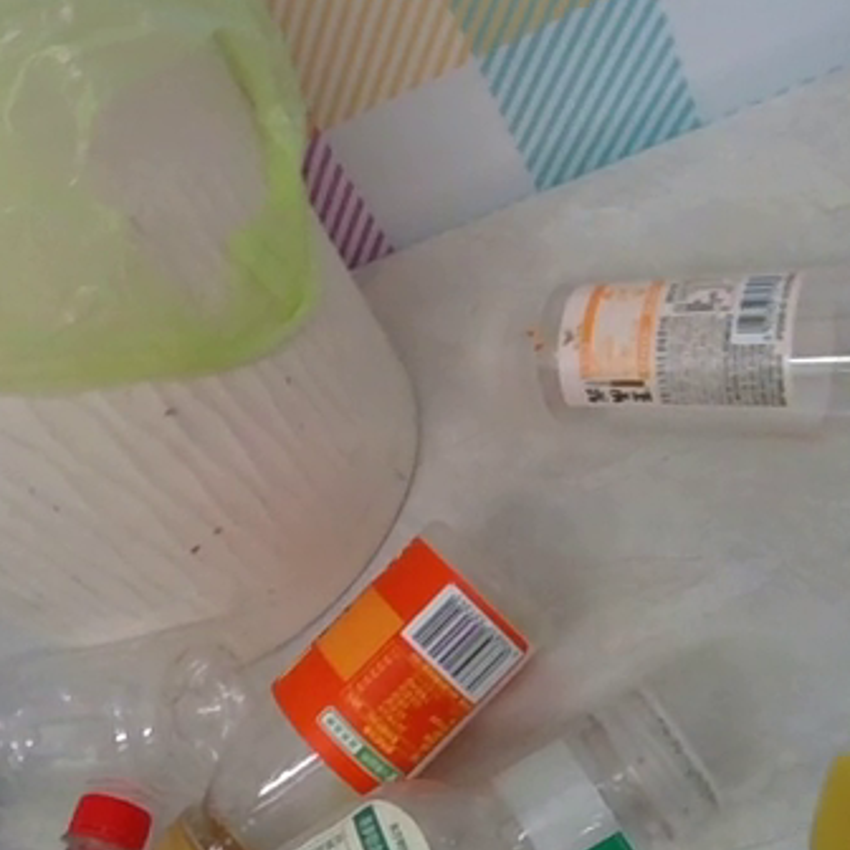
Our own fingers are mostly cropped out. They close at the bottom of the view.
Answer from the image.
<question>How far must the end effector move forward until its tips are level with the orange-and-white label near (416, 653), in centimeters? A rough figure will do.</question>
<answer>19cm</answer>
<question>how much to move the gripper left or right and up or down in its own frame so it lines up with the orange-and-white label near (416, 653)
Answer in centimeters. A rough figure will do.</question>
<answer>right 4cm and down 14cm</answer>
